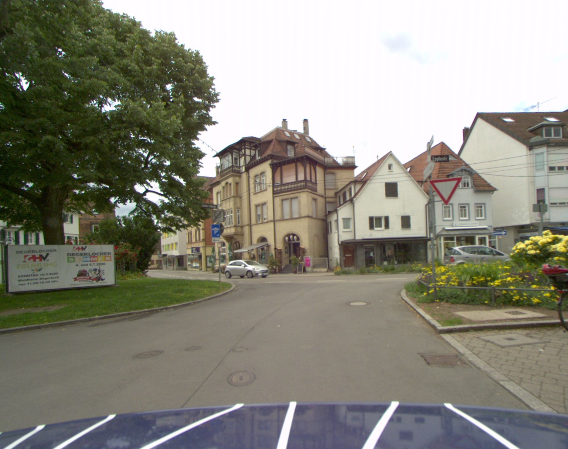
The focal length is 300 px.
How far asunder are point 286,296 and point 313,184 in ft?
65.4

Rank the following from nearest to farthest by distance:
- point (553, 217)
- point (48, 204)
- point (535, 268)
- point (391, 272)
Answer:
point (535, 268) → point (48, 204) → point (391, 272) → point (553, 217)

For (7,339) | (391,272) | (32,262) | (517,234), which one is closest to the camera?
(7,339)

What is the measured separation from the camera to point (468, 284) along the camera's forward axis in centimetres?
720

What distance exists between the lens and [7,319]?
8.48 m

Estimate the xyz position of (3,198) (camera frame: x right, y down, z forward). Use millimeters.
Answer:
(-13239, -1171, 14938)

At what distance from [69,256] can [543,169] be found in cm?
3424

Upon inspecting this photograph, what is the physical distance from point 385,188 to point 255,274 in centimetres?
1340

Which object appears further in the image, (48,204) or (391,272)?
(391,272)

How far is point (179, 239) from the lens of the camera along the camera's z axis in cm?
6311

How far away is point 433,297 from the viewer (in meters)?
7.21

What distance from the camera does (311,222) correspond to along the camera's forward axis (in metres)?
28.9

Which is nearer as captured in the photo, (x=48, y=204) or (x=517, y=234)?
(x=48, y=204)

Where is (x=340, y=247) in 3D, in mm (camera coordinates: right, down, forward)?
(5024, 2049, 26144)

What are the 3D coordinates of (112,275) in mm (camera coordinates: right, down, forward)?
(-7431, 2227, 13257)

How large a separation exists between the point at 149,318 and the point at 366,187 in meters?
21.5

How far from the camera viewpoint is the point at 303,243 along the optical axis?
28.4 m

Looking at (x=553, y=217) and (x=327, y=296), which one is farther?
(x=553, y=217)

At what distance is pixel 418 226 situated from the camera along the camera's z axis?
85.6 ft

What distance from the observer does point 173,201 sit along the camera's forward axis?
18830 mm

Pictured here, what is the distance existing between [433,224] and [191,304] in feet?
77.5

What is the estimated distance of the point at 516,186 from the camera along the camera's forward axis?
27.7 metres

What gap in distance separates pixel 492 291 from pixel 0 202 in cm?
2033
